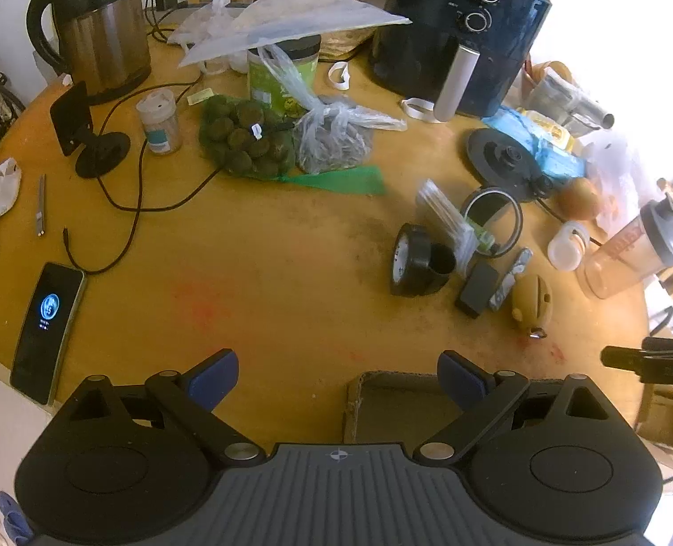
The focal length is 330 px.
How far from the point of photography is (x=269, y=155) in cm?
36.2

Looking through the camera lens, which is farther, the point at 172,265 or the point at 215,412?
the point at 172,265

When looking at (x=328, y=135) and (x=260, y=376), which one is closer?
(x=260, y=376)

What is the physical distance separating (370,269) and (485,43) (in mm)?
387

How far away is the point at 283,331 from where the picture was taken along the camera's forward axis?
1.019 ft

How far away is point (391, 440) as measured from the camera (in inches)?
11.08

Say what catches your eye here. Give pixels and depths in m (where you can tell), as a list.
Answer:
- cardboard box (399, 404): 0.295 m
- phone (45, 333)
- steel kettle (96, 39)

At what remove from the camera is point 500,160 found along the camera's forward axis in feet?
1.453

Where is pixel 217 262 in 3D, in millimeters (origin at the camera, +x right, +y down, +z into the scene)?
(-123, -11, 329)

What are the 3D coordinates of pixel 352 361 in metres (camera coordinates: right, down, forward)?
(0.016, 0.084, 0.309)

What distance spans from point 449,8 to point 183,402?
1.722 ft

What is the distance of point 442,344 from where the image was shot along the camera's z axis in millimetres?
331

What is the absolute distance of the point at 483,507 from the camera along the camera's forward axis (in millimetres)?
42

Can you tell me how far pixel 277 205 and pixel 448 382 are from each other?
30.0 centimetres

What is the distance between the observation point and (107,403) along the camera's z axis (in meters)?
0.067

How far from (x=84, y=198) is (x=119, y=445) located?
0.420 metres

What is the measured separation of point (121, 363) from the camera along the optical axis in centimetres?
26.7

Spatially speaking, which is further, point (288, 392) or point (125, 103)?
point (125, 103)
